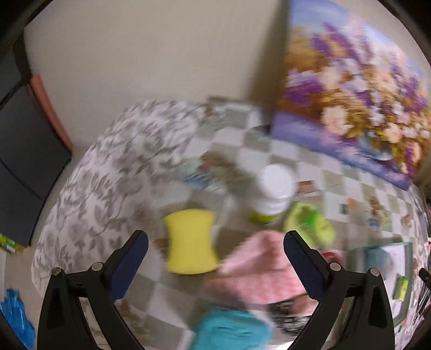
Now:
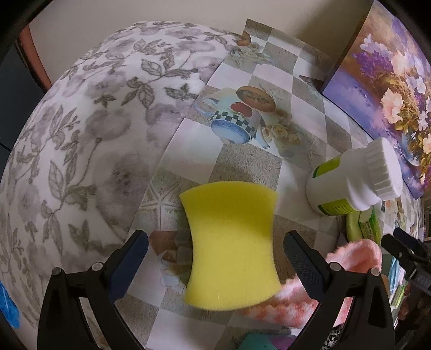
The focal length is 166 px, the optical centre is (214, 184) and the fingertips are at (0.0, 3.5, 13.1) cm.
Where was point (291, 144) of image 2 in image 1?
[235, 184]
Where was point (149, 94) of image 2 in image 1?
[150, 167]
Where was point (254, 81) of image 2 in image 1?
[212, 146]
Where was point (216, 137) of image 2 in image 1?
[187, 188]
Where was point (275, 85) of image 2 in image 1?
[227, 144]
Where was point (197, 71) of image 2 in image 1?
[178, 147]
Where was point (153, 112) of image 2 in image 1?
[153, 178]
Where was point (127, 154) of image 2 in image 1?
[142, 202]
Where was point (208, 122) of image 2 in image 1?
[182, 181]
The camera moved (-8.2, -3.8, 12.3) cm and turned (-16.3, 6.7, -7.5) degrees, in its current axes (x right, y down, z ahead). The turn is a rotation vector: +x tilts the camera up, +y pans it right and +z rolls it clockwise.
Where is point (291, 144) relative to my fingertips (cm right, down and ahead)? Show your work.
Match in image 1: (235, 184)
Lens distortion: too large to triangulate
Estimated depth ~ 17.7 cm
Right of the camera ~ 9.1 cm
Down from the camera ~ -4.8 cm
From the fingertips = (right, down, depth) - fingertips = (9.1, -4.8, 17.7) - (0.0, 3.5, 13.1) = (9.1, -8.3, 4.6) cm
If I closed now, would that point be between the fingertips? no
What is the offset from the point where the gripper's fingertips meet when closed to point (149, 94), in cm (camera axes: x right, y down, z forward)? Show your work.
Match in image 1: (150, 167)
Lens distortion: too large to triangulate
Estimated depth ~ 16.8 cm
Right of the camera ~ -7.9 cm
Down from the camera ~ -11.0 cm
From the fingertips = (right, down, depth) - fingertips = (-7.9, -11.0, 16.8) - (0.0, 3.5, 13.1) = (-7.9, -14.5, 3.7) cm
If I closed now, would that point be between the fingertips? no
